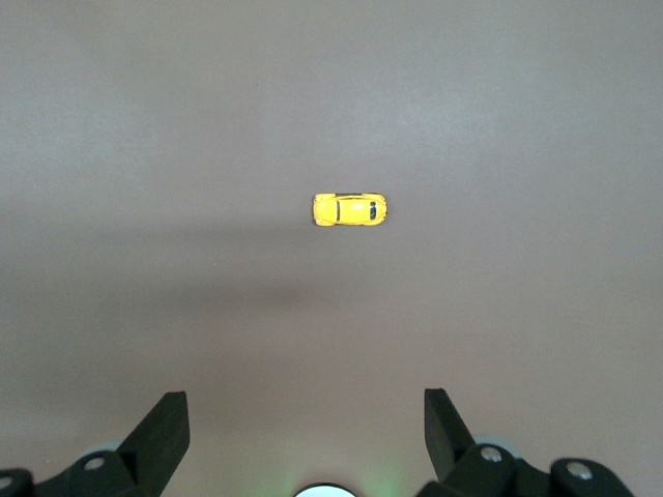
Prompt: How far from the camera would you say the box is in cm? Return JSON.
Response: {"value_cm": null}

Prompt: please estimate depth for the point at (379, 477)
Use cm. Return JSON.
Response: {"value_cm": 68.4}

Prompt: Depth estimate for the point at (333, 137), please. Use cm. Return JSON.
Response: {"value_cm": 57.6}

Prompt: Tell me how far into the scene the car sits, measured from the camera. Use cm. Return JSON.
Response: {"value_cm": 55.3}

